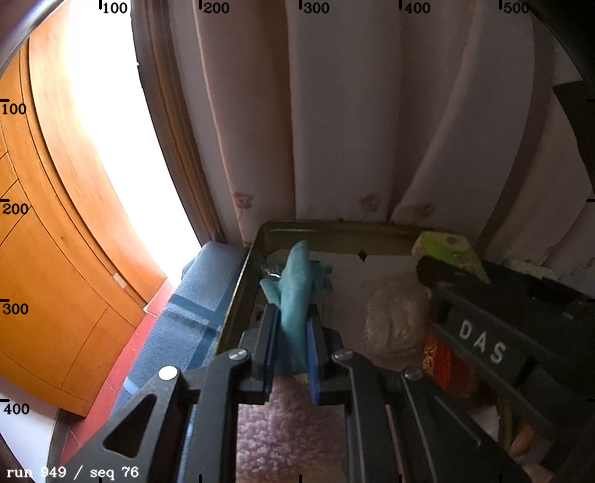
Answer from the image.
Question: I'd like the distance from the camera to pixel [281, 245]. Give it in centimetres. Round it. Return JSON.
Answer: {"estimate_cm": 20}

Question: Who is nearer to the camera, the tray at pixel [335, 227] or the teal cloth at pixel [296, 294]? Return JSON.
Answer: {"estimate": "teal cloth"}

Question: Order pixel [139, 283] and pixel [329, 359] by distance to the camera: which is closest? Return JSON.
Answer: {"estimate": "pixel [329, 359]"}

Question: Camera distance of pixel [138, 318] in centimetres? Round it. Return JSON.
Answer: {"estimate_cm": 96}

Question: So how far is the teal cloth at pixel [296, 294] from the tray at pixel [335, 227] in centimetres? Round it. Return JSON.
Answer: {"estimate_cm": 9}

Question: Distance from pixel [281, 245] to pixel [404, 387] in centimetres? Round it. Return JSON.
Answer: {"estimate_cm": 16}

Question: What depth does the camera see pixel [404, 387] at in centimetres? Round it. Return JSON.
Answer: {"estimate_cm": 6}

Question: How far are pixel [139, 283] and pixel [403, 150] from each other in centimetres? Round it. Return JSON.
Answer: {"estimate_cm": 120}

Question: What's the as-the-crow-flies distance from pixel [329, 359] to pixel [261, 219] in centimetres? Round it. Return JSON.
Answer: {"estimate_cm": 14}

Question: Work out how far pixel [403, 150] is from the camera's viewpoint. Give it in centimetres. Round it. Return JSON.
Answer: {"estimate_cm": 13}

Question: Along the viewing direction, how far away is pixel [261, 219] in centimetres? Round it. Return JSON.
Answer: {"estimate_cm": 19}

